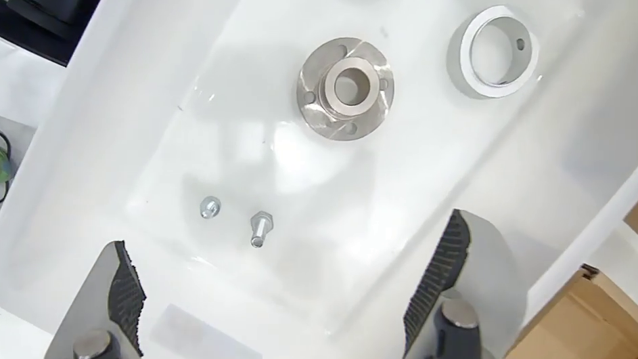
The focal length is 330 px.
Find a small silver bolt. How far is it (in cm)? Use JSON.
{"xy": [261, 223], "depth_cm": 21.3}
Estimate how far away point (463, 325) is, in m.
0.078
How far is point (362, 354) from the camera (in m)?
0.254
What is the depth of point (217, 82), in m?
0.191
